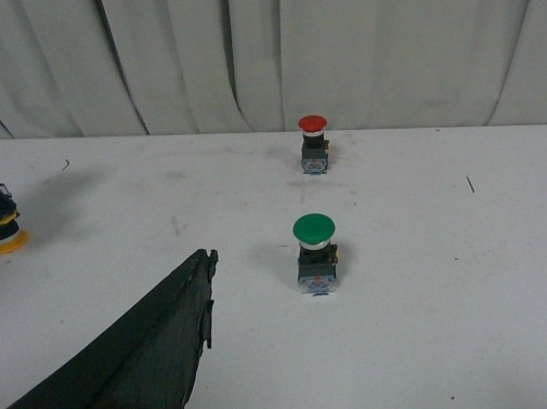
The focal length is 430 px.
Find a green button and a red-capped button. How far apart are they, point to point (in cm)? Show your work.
Green button: pixel (312, 229), depth ≈ 38.7 cm
Red-capped button: pixel (312, 122), depth ≈ 57.3 cm
Offset across the image ≈ 11.0 cm
Depth offset = 57.3 - 38.7 = 18.6 cm
Total distance = √(offset across the image² + depth offset²) = √(11.0² + 18.6²) = 21.6 cm
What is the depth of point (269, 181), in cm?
58.8
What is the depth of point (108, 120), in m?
0.69
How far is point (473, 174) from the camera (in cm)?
58.6
